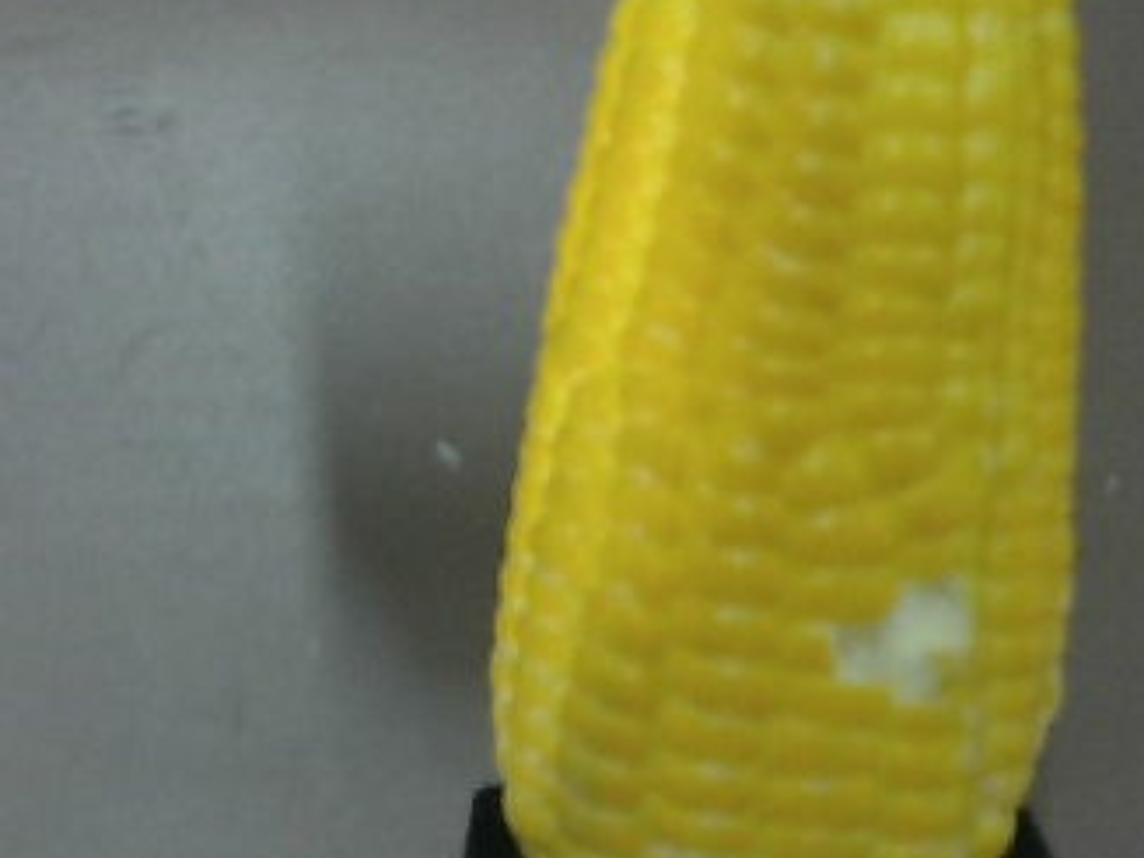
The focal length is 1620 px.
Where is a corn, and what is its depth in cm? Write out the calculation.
Position in the image: (788, 548)
Edge pixels: (552, 295), (1074, 347)
Span in pixels = √((1074 - 552)² + (347 - 295)²) = 525 px
Real span ≈ 4.2 cm
Distance from the camera = focal length × real span / span in pixels = 1620 × 4.2 / 525 = 13.0 cm
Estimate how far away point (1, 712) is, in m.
0.189
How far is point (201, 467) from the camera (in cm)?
18.4
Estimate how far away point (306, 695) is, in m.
0.190
